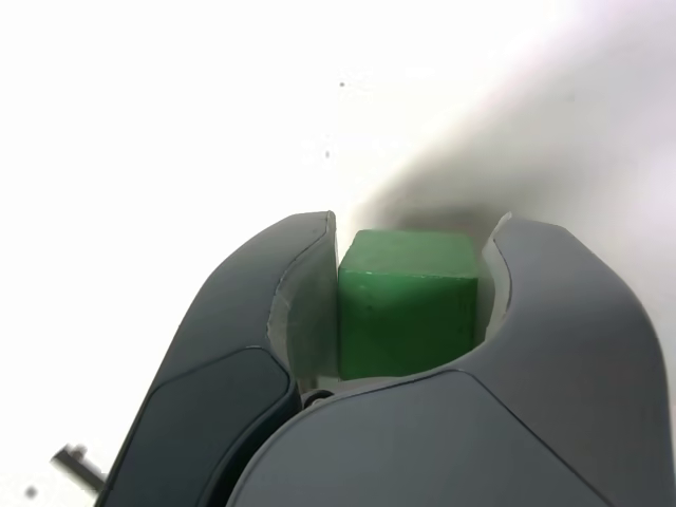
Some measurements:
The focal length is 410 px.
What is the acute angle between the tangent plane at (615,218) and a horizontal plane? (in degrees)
0

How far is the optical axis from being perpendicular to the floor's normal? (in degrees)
72

